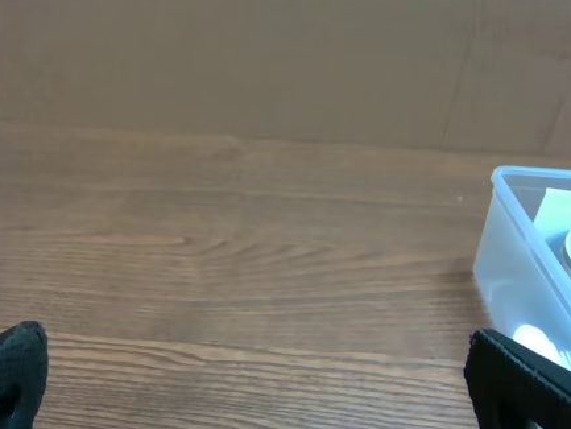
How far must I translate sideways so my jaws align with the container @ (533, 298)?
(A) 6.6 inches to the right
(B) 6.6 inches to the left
(A) 6.6 inches to the right
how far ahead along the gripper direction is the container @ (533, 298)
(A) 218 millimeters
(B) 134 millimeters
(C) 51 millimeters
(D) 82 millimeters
(B) 134 millimeters
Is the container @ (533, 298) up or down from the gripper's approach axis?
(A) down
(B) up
(A) down
